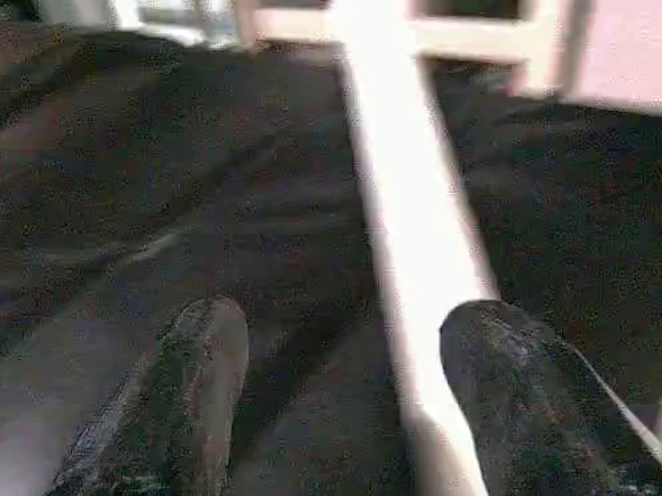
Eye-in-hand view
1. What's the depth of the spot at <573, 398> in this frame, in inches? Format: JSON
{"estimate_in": 2.9}
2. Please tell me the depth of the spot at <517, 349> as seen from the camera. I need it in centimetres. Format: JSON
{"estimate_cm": 8.5}
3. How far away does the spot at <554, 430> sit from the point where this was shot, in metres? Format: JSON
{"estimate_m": 0.071}
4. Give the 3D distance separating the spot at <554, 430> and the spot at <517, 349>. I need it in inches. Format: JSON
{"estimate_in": 0.6}
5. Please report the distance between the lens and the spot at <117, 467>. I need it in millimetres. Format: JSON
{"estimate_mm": 59}
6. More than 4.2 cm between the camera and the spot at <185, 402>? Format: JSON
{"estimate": true}
